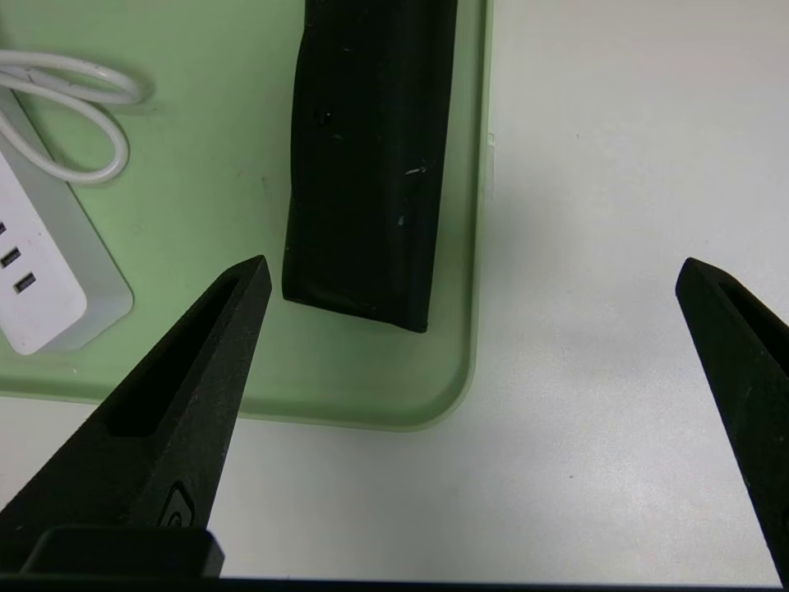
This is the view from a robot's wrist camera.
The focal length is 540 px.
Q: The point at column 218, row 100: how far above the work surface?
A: 0.0 cm.
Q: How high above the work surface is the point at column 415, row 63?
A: 3.8 cm.
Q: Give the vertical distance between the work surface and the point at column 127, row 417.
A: 18.3 cm.
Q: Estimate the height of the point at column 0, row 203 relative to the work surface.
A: 3.4 cm.
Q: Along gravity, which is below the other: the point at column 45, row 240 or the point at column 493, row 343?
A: The point at column 493, row 343.
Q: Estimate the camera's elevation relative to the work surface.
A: 25.4 cm.
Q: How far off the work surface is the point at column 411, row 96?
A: 3.9 cm.
